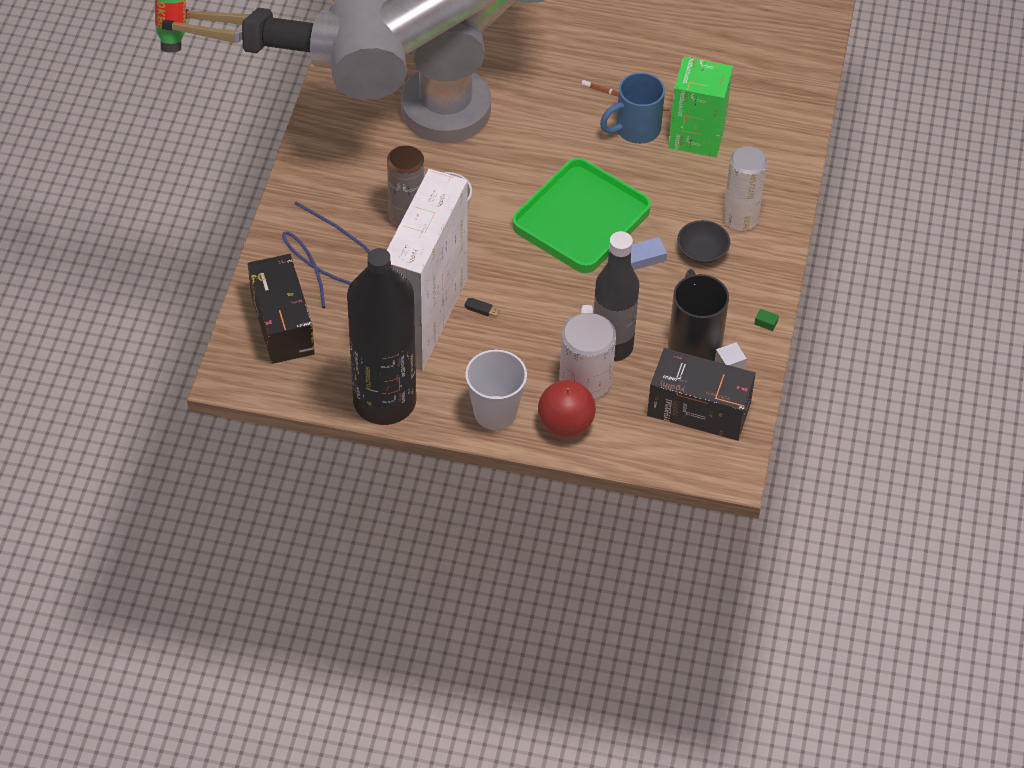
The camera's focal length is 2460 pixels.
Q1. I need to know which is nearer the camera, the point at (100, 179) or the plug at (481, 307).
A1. plug at (481, 307)

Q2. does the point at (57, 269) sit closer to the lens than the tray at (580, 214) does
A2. nope

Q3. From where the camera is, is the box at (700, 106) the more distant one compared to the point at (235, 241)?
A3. nope

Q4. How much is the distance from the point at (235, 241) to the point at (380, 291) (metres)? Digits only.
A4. 1.36

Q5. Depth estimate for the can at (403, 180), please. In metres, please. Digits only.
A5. 3.49

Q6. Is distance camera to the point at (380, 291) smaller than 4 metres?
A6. yep

